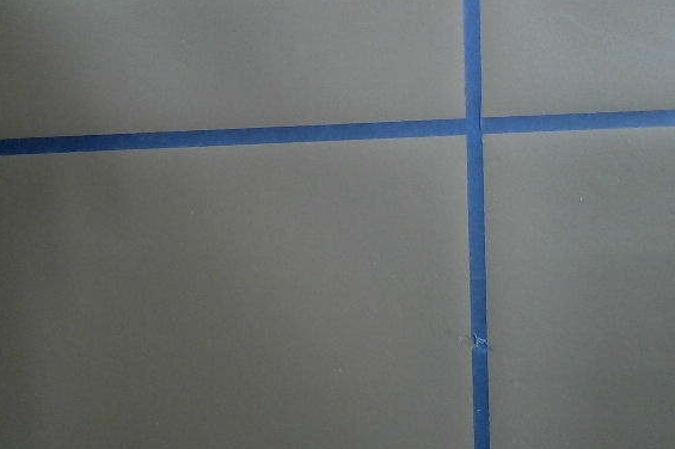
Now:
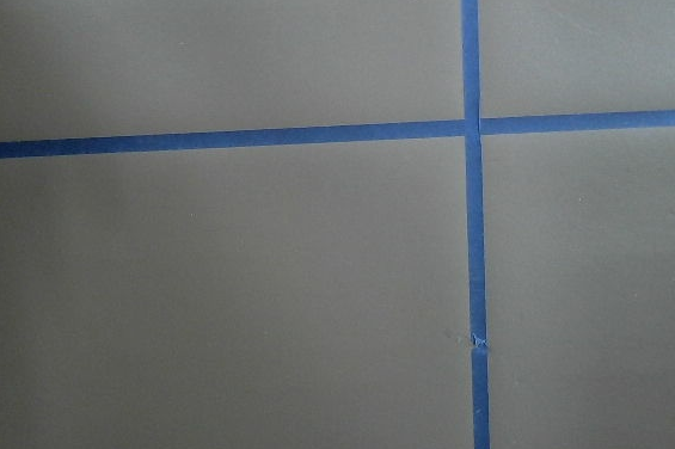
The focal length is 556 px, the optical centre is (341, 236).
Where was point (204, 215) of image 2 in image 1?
[205, 213]
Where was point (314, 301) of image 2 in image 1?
[315, 300]
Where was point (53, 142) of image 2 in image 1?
[54, 139]
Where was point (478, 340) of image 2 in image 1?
[479, 340]
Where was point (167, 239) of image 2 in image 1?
[168, 237]
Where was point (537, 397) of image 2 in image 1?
[537, 396]
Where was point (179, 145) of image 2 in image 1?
[180, 142]
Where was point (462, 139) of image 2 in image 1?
[464, 138]
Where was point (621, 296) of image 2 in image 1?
[622, 296]
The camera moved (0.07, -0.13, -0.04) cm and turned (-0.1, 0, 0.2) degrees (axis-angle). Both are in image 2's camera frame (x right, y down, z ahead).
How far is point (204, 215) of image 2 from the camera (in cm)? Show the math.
In image 1: (205, 213)
Lens distortion: small
With the camera's turn undone = (205, 213) rotated by (0.1, 0, -0.2) degrees = (205, 213)
Shift in y = 213 − 215 = -2 px, too small to triangulate
Estimated depth ≈ 34.6 cm
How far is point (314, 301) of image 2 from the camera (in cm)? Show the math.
In image 1: (315, 300)
Lens distortion: small
With the camera's turn undone = (315, 300) rotated by (0.1, 0, -0.2) degrees = (315, 299)
Shift in y = 299 − 301 = -2 px, too small to triangulate
Estimated depth ≈ 34.8 cm
